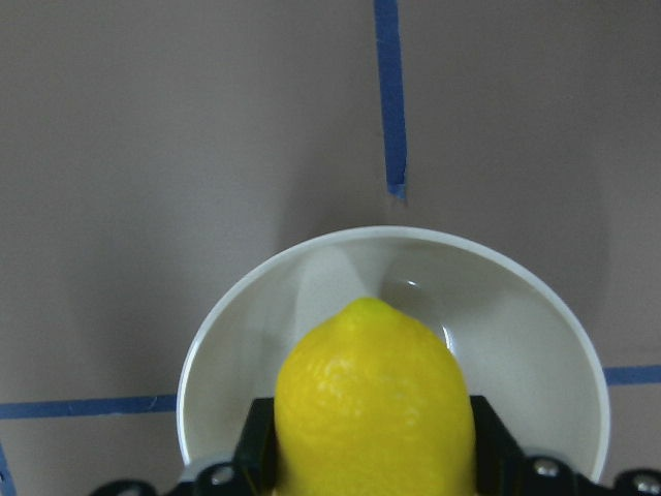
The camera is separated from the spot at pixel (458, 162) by 8.4 inches.
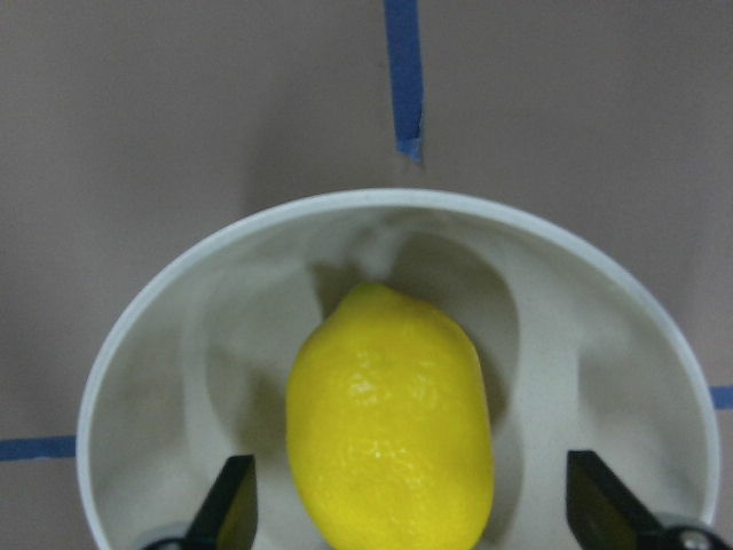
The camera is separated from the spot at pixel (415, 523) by 5.5 inches.
